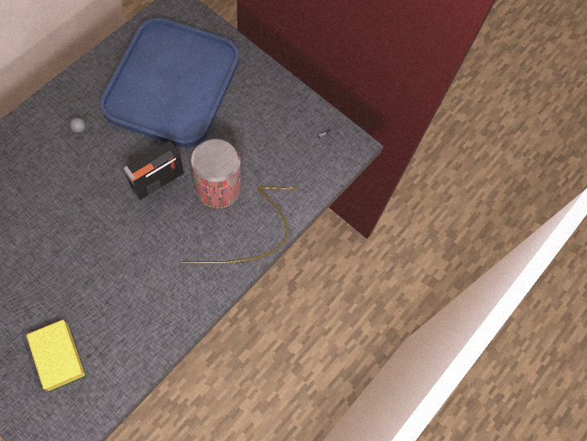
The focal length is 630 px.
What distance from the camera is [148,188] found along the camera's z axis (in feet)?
3.35

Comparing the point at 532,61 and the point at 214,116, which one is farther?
the point at 532,61

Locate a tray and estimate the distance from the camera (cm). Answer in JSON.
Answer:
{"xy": [170, 82], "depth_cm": 112.3}

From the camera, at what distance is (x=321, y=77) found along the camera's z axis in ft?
4.72

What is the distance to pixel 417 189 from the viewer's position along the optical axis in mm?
1984

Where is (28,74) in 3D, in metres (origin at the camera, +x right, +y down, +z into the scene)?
(-0.588, -0.324, 1.405)

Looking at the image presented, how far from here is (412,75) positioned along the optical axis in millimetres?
1210

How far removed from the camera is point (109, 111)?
3.583 ft

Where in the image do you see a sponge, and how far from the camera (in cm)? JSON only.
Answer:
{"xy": [56, 356], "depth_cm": 90.5}

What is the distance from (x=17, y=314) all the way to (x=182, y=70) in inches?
19.58

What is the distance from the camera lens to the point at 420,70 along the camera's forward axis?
1.18 metres

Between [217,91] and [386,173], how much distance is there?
567 mm

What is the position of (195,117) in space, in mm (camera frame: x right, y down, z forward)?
(-170, -178, 1101)

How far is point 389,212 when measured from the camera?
194.8 centimetres

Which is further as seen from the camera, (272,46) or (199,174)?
(272,46)

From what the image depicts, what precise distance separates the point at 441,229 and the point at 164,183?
1.12m

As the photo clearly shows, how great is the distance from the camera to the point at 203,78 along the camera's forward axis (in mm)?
1132

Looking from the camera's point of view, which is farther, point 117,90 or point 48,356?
point 117,90

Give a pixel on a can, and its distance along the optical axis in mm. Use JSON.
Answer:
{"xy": [216, 172], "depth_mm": 946}

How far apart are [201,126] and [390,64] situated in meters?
0.40
